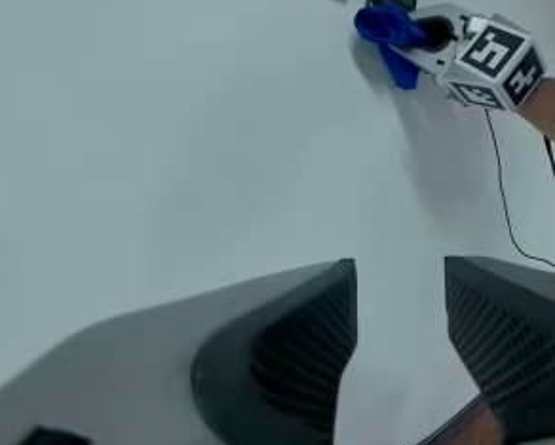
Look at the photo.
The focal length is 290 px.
The surface at column 306, row 187 — depth, in inches? A rough figure will do.
Around 15 inches
If you stretched a string from the surface at column 542, row 97 straight to the surface at column 170, row 29, how long would it be, in inches? A rough figure will do.
Around 17 inches
Taking depth into account, what's the distance between the surface at column 246, row 115 and the surface at column 135, row 250, in inches? A rough figure will do.
Around 7 inches
